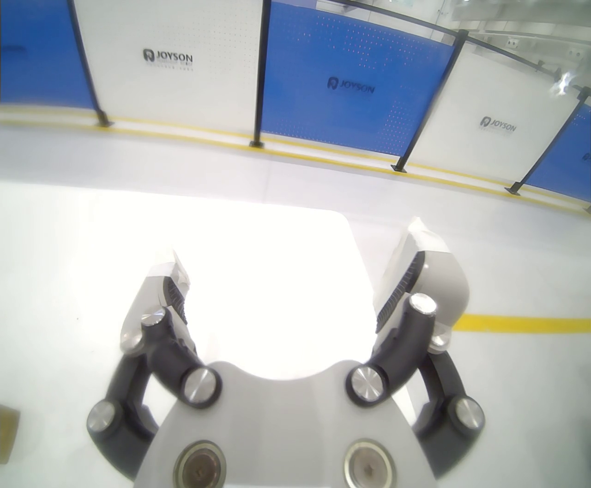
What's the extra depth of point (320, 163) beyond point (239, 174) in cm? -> Point (320, 163) is farther by 29 centimeters.
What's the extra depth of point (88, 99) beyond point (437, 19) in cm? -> Point (88, 99) is farther by 34 centimeters.
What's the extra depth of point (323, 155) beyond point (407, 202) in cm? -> Point (323, 155) is farther by 28 centimeters.
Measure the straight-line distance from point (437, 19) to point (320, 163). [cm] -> Just about 136 centimeters.
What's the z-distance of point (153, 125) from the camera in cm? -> The camera is 198 centimeters from point (153, 125).
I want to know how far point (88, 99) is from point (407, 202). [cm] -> 289 centimeters or so.
